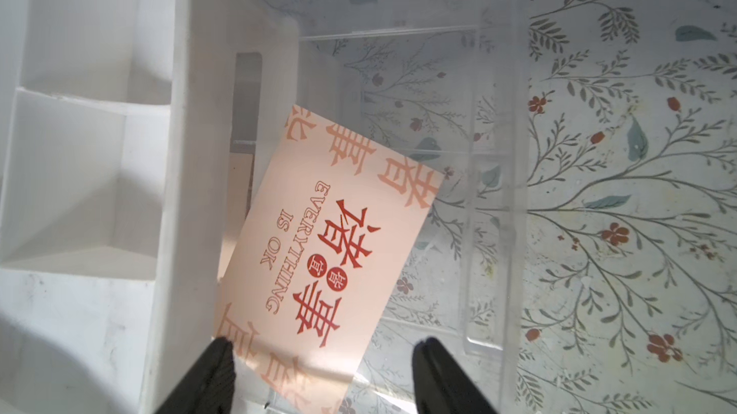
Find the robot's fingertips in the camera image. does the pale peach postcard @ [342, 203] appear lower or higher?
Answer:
higher
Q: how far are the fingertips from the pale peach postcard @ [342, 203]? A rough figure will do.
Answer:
9 cm
